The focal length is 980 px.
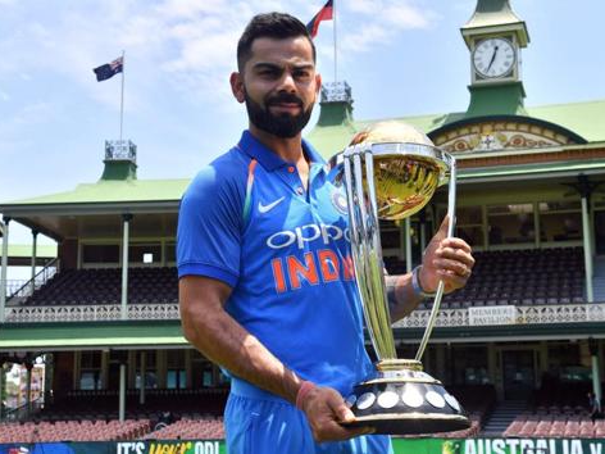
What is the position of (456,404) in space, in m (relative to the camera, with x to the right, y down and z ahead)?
(0.46, 0.53, 2.90)

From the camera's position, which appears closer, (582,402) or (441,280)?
(441,280)

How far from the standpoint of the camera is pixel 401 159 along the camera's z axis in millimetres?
3391

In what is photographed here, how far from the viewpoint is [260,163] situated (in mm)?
3218

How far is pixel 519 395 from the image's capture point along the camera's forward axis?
3063 centimetres

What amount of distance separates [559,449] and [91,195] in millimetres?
21405

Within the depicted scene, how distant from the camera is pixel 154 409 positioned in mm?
30808

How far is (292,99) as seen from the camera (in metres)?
3.16

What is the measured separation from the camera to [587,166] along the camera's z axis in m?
27.6

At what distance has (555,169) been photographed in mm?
27839

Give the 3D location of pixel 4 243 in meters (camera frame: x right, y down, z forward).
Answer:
(-9.58, 0.52, 31.38)

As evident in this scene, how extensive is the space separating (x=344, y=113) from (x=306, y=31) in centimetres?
3654

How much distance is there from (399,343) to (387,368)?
24.9m

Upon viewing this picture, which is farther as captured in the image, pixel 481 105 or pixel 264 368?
pixel 481 105

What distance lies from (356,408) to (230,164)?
904 millimetres

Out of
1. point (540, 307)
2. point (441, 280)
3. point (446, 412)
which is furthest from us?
point (540, 307)

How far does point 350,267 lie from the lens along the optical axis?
3197 millimetres

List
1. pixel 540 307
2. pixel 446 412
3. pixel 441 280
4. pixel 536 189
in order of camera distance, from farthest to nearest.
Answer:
1. pixel 536 189
2. pixel 540 307
3. pixel 441 280
4. pixel 446 412

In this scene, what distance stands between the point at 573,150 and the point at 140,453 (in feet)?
50.9

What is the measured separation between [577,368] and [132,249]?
647 inches

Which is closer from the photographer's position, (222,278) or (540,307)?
(222,278)

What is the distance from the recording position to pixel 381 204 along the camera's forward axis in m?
3.63

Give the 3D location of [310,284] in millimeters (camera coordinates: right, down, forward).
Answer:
(26, 179, 3063)
